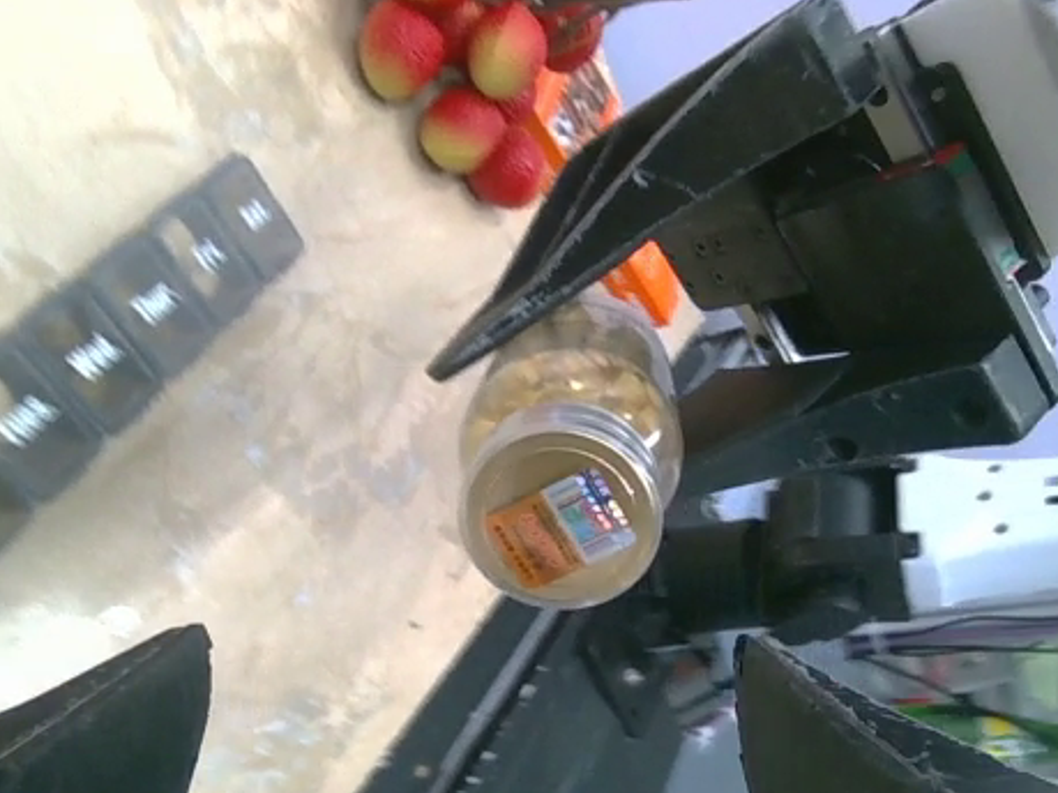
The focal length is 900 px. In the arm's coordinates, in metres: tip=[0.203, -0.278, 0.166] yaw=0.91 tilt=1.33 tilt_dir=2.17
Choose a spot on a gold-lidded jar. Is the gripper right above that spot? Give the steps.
Gold-lidded jar: at (572, 432)
Where the gripper would land: (25, 713)
Offset right in the picture: about 0.015 m
Offset up in the picture: about 0.041 m
Picture right, in the arm's axes = (cos(yaw), sin(yaw)) = (cos(0.91), sin(0.91)) = (0.614, 0.790)
Picture up, in the arm's axes = (-sin(yaw), cos(yaw)) = (-0.790, 0.614)
Move = offset right * picture right + offset up * picture up = 0.015 * (0.614, 0.790) + 0.041 * (-0.790, 0.614) = (-0.023, 0.037) m
New position = tip + move = (0.203, -0.278) + (-0.023, 0.037) = (0.180, -0.241) m
Distance to move = sqrt((-0.023)^2 + 0.037^2) = 0.044 m
Lined up (within 0.02 m)? 0.044 >= 0.02, so no
